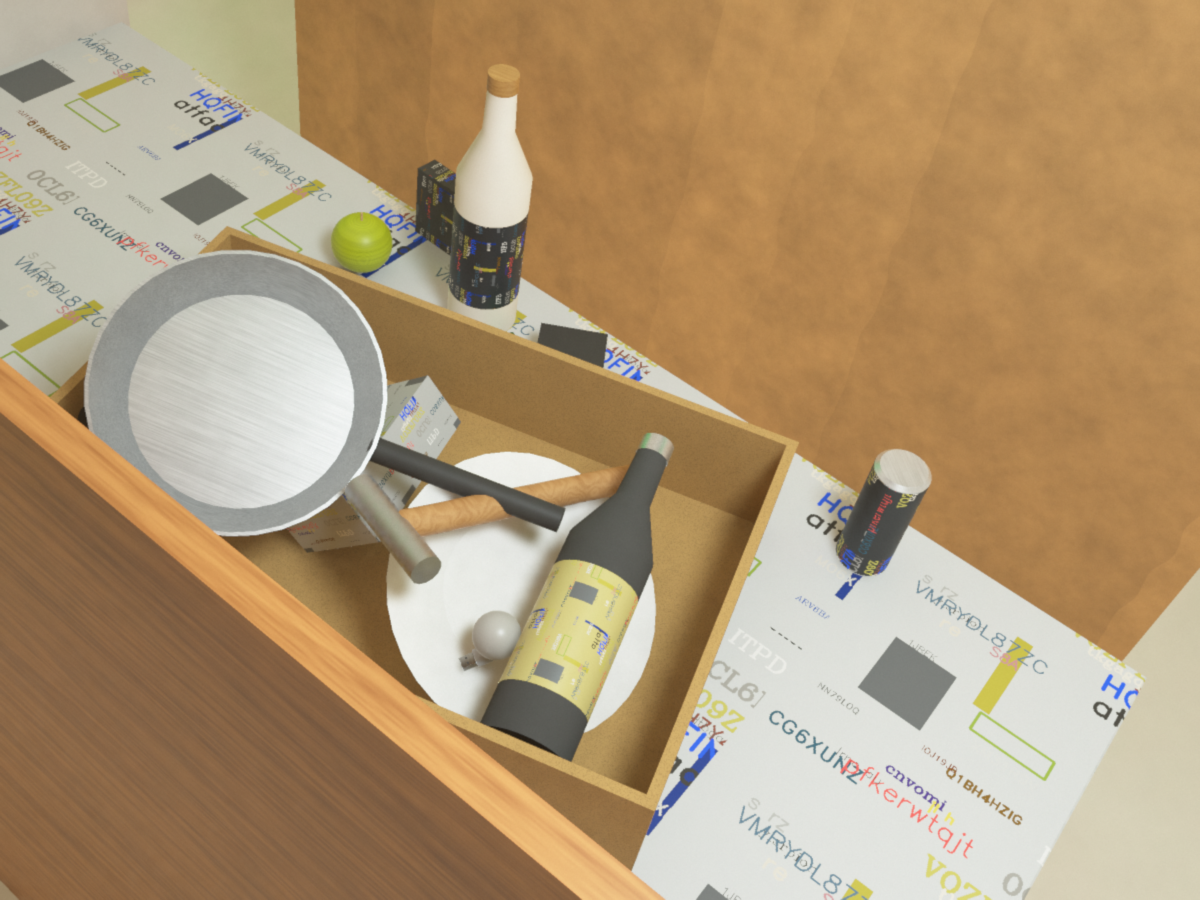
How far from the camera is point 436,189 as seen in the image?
54.90 inches

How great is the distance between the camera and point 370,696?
0.489 meters

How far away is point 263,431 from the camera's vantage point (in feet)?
3.509

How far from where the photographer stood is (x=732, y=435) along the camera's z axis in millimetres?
1166

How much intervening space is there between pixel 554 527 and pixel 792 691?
26.9 cm

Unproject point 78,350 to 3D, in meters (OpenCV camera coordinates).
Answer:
(-0.527, -0.101, 1.266)

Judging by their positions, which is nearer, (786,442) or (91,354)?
(91,354)

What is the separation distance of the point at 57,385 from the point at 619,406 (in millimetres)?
553

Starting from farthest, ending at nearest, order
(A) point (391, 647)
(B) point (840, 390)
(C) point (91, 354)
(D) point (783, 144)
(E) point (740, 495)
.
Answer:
(B) point (840, 390) > (D) point (783, 144) > (E) point (740, 495) > (A) point (391, 647) > (C) point (91, 354)

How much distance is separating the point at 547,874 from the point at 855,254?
118.7 centimetres

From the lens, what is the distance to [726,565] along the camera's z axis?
1196 mm

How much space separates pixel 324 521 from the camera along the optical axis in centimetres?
109.1

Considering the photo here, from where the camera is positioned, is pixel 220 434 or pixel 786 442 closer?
pixel 220 434

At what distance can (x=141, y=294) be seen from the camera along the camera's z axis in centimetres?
103.2

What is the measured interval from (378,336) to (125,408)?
283 mm

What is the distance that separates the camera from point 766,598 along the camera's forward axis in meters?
1.180

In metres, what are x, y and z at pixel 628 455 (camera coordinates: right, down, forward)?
(0.028, 0.005, 1.237)
